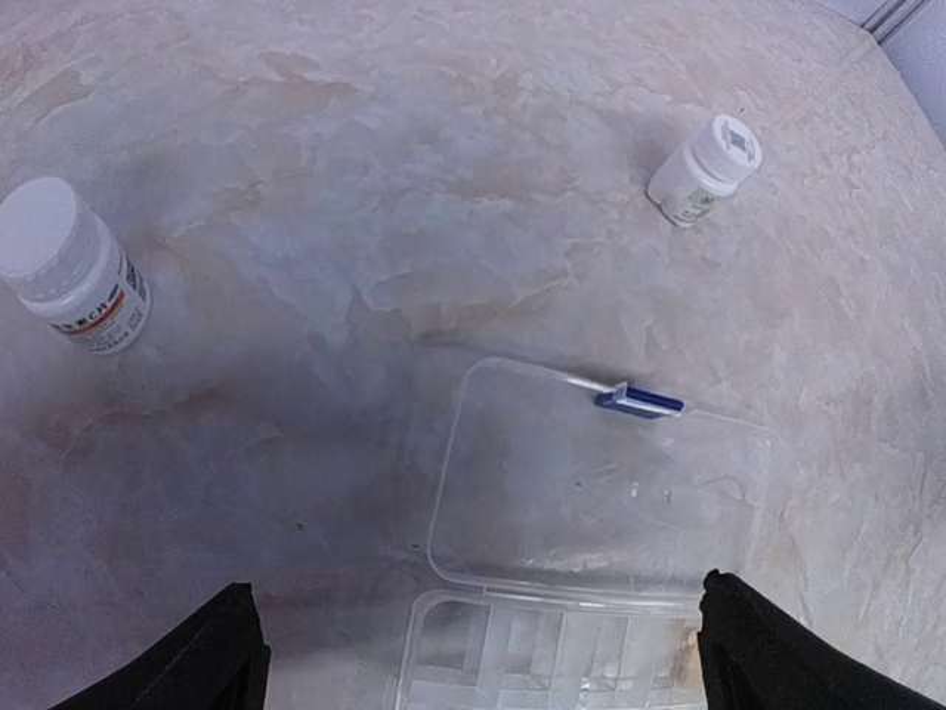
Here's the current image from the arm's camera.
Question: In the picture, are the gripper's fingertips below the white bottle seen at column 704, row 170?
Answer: yes

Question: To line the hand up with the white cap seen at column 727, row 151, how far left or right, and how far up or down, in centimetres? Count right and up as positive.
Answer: +9, +8

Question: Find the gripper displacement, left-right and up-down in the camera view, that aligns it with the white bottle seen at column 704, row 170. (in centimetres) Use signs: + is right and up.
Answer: +9, +7

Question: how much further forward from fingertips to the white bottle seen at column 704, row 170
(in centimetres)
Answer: 13

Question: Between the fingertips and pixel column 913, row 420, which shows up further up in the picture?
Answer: pixel column 913, row 420

